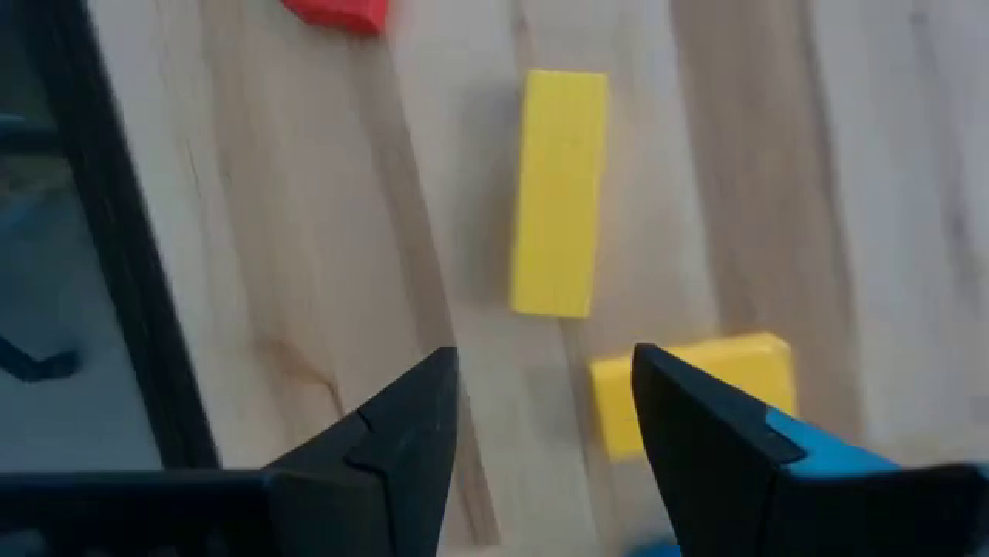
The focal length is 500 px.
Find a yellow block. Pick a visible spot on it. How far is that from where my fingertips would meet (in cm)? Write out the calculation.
Where the fingertips would meet: pixel (552, 365), depth ≈ 10.9 cm
Yellow block: pixel (564, 118), depth ≈ 14.6 cm
Forward = object depth − fingertip depth = 14.6 − 10.9 = 3.7 cm
Right of the fingertips ≈ 0.7 cm
Down from the fingertips ≈ -6.6 cm
Distance = √(forward² + right² + down²) = √(3.7² + 0.7² + (-6.6)²) = 7.6 cm
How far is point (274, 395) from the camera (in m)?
0.175
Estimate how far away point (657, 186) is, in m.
0.160
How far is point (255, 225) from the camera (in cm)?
16.8
